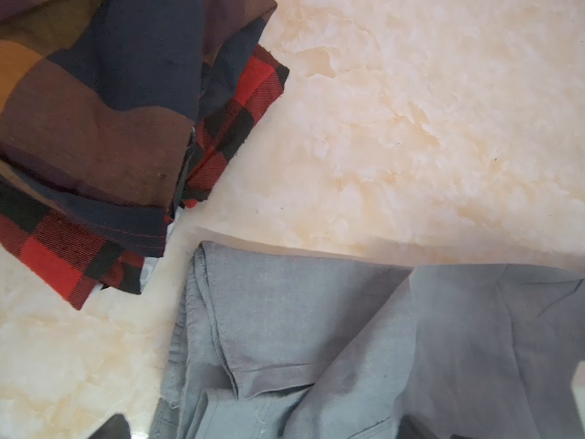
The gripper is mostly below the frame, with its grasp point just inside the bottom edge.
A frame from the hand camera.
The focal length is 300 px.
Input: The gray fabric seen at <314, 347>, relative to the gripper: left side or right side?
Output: Right.
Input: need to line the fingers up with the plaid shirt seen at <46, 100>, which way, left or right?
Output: Left.
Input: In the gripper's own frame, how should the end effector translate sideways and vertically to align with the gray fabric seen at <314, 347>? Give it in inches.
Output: Right 1.9 in and down 3.5 in.
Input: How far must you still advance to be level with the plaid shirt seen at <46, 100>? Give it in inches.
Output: Approximately 4.1 in.
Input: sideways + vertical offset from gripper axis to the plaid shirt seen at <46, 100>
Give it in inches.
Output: Left 4.1 in and up 3.5 in.
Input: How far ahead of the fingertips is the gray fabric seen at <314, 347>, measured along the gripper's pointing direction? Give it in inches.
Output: Approximately 5.3 in.
